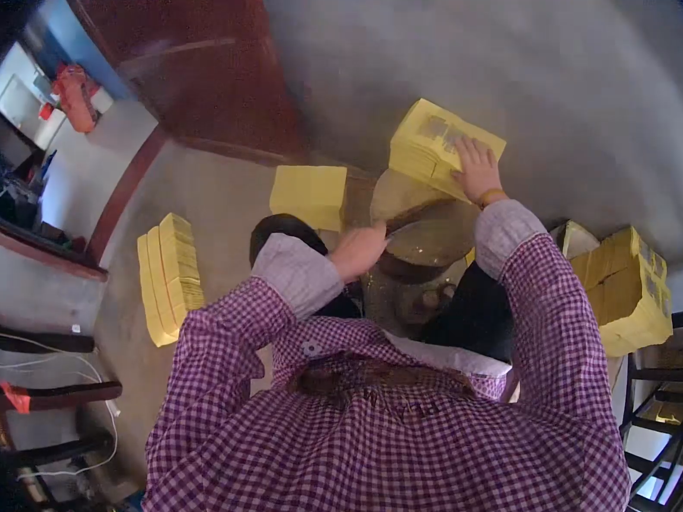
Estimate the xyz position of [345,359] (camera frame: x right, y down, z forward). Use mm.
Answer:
(4, 166, 405)

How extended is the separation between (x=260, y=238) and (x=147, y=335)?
76.3 cm

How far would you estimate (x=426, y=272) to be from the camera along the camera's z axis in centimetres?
80.6

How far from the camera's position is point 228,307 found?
0.984ft

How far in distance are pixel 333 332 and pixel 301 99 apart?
0.683 metres

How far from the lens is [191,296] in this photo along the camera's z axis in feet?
2.618

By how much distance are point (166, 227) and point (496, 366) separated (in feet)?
3.500

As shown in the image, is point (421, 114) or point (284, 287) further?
point (421, 114)

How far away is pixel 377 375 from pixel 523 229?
30.0 cm

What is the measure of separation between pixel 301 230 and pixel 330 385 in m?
0.263

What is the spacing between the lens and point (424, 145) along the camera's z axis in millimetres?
473

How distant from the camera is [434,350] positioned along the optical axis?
0.409 metres

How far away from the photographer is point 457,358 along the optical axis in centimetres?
38.8

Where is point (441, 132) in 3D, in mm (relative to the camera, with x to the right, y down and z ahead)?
(201, -253, 475)

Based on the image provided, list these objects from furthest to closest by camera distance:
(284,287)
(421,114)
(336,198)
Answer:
(336,198) → (421,114) → (284,287)

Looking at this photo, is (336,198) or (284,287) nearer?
(284,287)

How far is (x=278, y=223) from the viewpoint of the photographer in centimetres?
45.8

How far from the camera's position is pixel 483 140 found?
1.521ft

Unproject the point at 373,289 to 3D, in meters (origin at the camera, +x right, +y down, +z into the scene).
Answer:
(0.099, 0.106, 0.831)

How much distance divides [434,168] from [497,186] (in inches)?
5.51

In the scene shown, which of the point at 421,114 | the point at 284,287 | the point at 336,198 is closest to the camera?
the point at 284,287

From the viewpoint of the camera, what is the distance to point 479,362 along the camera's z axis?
1.220 ft
